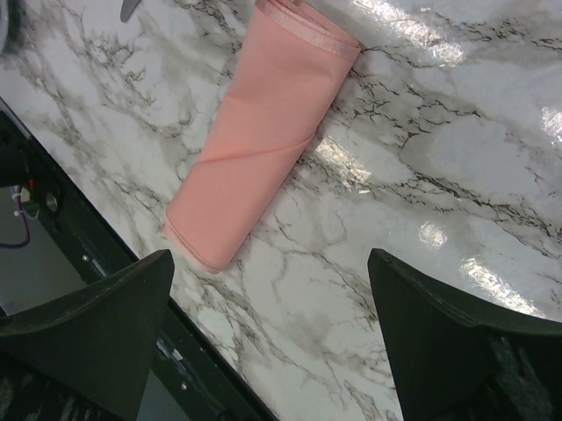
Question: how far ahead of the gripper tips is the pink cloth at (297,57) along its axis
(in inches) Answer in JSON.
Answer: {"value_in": 5.8}

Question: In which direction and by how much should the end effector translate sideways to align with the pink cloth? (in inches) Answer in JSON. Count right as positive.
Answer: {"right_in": 0.7}

